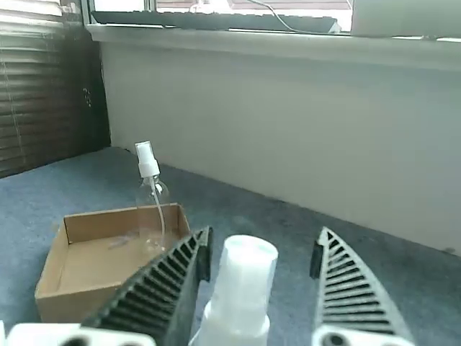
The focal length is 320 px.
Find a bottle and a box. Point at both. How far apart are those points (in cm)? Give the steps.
Bottle: at (153, 196), depth: about 39.8 cm
Box: at (90, 259), depth: about 41.2 cm
Difference across the image: about 11.5 cm
Depth difference = 41.2 - 39.8 = 1.4 cm
Total distance = sqrt(difference across the image^2 + depth difference^2) = sqrt(11.5^2 + 1.4^2) = 11.6 cm
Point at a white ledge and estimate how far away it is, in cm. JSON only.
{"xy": [391, 52], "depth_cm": 38.2}
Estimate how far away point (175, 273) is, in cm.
9.5
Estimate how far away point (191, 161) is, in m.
0.67
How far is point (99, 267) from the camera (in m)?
0.40
